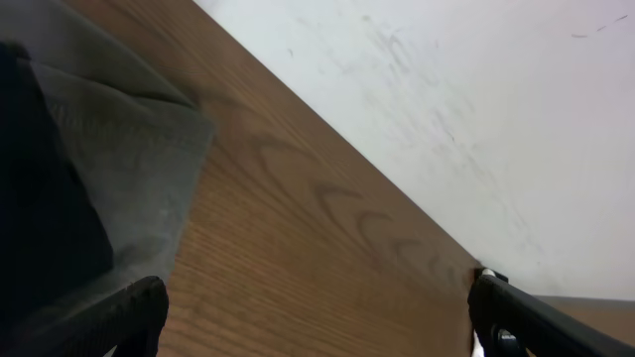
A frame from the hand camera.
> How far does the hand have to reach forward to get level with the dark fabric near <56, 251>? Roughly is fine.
Along where the gripper points, the separation between its tips and the dark fabric near <56, 251> is 7 centimeters.
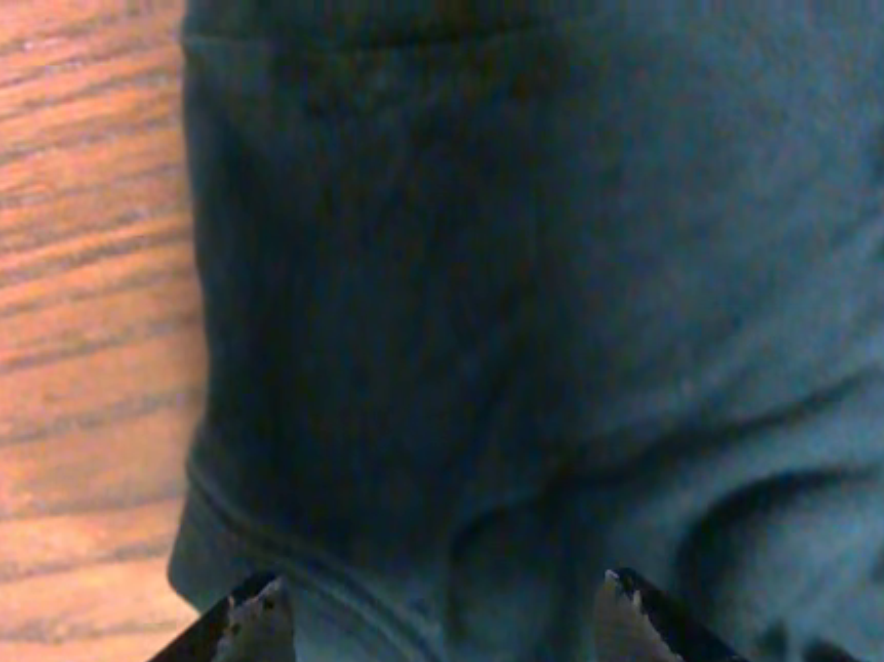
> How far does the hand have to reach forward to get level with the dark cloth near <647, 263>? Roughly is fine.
Along where the gripper points, the separation between its tips and the dark cloth near <647, 263> is 4 centimeters.
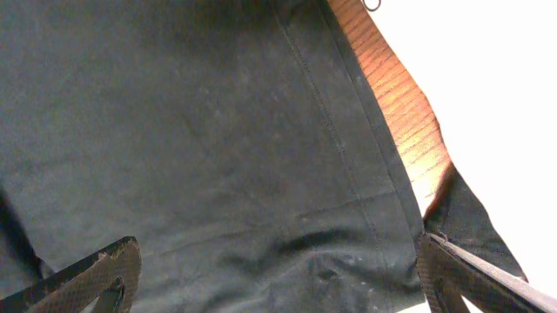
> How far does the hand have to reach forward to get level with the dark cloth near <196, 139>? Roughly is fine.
Along where the gripper points, the separation between its tips and the dark cloth near <196, 139> is 11 centimeters.
